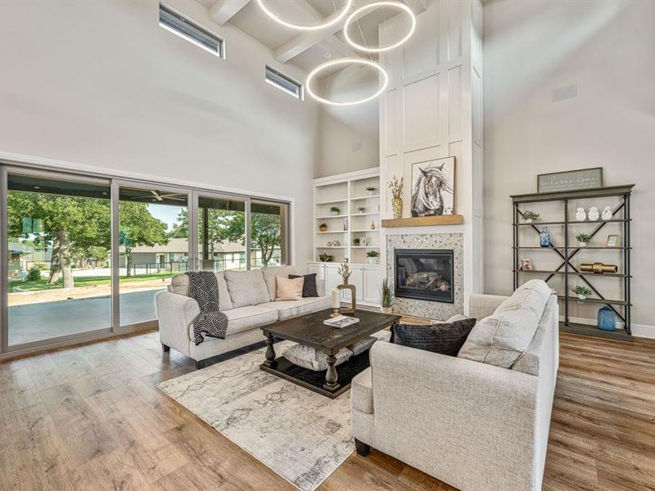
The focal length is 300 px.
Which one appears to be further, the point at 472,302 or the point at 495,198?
the point at 495,198

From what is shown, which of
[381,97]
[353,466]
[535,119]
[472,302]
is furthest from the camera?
[381,97]

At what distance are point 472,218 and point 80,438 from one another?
4.99m

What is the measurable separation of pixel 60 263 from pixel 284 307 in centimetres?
291

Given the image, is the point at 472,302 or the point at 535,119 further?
the point at 535,119

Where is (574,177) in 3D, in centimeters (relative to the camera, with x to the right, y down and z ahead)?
(363, -99, 438)

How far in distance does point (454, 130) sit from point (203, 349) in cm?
471

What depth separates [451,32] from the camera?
4.88m

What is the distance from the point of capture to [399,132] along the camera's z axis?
17.9ft

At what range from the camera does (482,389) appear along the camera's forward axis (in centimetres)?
134

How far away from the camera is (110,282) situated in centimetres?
437

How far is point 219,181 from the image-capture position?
18.1ft

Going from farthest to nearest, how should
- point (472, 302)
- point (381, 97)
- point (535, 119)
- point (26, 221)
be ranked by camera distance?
point (381, 97) > point (535, 119) > point (26, 221) > point (472, 302)

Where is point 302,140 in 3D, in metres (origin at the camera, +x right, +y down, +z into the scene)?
(-0.57, -2.45, 7.12)

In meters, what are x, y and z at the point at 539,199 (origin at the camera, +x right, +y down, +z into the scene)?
(3.21, -0.70, 4.51)

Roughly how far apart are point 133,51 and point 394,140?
13.9ft

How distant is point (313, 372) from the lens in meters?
2.87

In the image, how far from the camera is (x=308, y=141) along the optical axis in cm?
726

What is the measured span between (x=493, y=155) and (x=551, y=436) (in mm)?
4403

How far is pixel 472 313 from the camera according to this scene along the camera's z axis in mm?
3087

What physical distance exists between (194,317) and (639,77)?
636 centimetres

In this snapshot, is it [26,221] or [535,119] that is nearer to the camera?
[26,221]

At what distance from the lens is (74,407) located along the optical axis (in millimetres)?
2464
